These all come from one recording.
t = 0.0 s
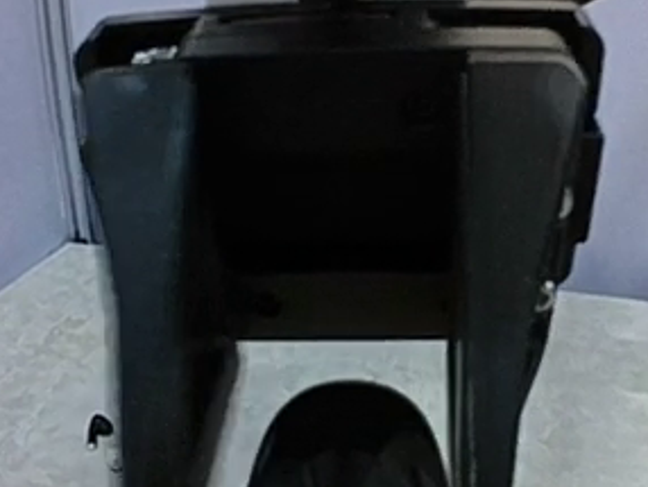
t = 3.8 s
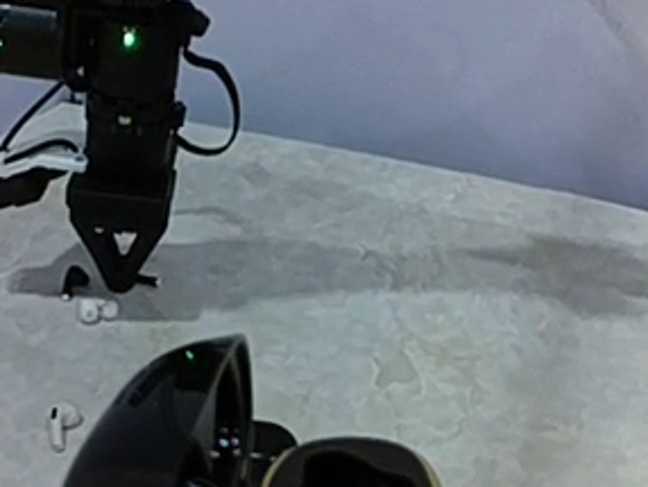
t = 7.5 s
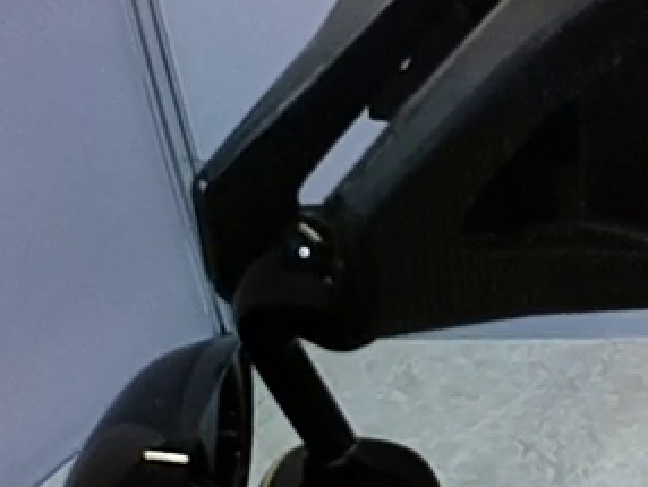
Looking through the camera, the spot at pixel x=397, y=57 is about 11.2 cm away.
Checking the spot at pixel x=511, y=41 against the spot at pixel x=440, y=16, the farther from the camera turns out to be the spot at pixel x=440, y=16.
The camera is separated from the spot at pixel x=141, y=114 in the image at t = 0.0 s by 11.5 cm.
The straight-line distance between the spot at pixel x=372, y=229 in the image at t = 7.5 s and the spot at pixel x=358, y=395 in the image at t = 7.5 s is 69.2 cm.
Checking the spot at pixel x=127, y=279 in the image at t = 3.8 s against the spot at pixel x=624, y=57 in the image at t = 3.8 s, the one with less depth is the spot at pixel x=127, y=279 in the image at t = 3.8 s.
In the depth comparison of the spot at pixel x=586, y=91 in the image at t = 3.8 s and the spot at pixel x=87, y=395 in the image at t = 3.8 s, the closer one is the spot at pixel x=87, y=395 in the image at t = 3.8 s.
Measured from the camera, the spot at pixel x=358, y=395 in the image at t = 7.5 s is 75.1 cm away.
